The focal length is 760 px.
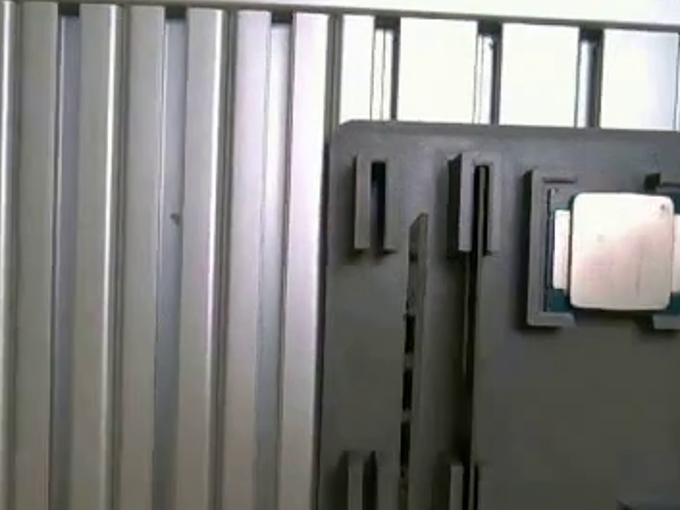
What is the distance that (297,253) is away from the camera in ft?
0.958

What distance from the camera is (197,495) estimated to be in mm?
285

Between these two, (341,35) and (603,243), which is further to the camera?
(341,35)

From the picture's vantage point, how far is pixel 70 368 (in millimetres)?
287

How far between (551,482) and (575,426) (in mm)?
23

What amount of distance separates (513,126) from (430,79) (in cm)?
3.6

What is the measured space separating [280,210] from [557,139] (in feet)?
0.356

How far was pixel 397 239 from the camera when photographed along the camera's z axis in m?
0.286

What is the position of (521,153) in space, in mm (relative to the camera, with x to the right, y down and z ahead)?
(68, -38, 291)

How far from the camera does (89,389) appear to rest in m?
0.286

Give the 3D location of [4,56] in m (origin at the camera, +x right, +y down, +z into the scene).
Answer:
(-0.126, -0.074, 0.293)

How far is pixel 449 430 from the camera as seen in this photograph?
0.930 feet

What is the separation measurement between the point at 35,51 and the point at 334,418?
0.588ft

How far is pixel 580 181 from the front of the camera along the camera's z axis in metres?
0.284

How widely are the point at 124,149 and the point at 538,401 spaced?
0.185 metres

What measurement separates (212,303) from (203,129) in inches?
2.60

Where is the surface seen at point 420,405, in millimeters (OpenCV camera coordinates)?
(31, 57, 284)

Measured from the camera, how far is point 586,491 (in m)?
0.284

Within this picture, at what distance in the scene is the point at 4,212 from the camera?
290 mm

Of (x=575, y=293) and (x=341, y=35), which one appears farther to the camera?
(x=341, y=35)

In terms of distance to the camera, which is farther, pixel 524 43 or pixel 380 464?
pixel 524 43
